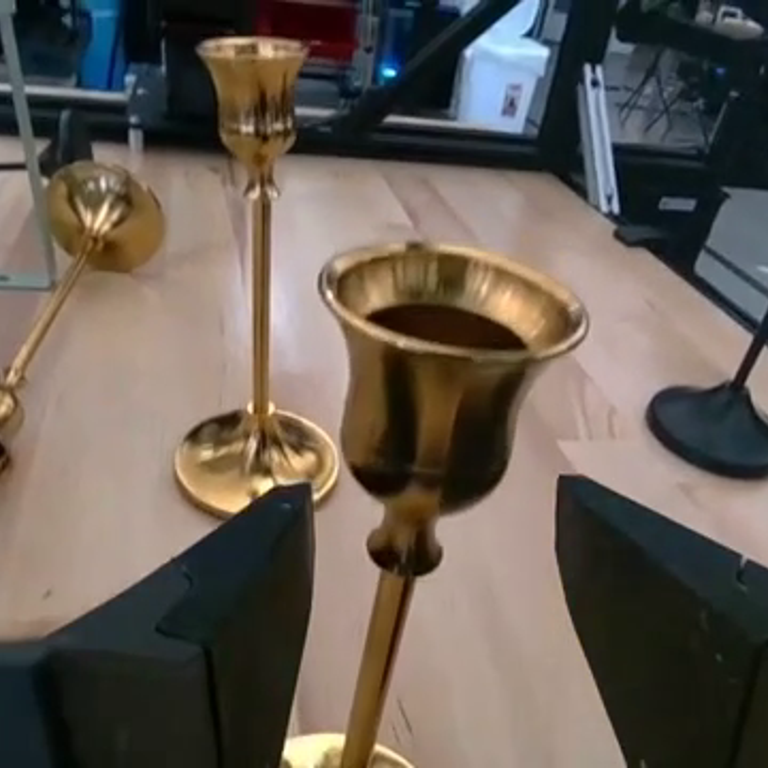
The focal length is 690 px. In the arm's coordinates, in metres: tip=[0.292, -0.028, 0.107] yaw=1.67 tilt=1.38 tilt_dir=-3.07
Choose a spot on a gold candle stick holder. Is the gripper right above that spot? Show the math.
Gold candle stick holder: at (453, 318)
Spot straight below the gripper: (440, 510)
Offset right in the picture ≈ -0.004 m
Offset up in the picture ≈ 0.000 m
Picture right, in the arm's axes = (cos(yaw), sin(yaw)) = (cos(1.67), sin(1.67)) = (-0.099, 0.995)
Picture up, in the arm's axes = (-sin(yaw), cos(yaw)) = (-0.995, -0.099)
Move = offset right × picture right + offset up × picture up = -0.004 × (-0.099, 0.995) + 0.000 × (-0.995, -0.099) = (0.000, -0.004) m
Target = tip + move = (0.292, -0.028) + (0.000, -0.004) = (0.292, -0.032) m
Distance to move = √(0.000² + (-0.004)²) = 0.004 m
Lined up (within 0.02 m)? 0.004 < 0.02, so yes
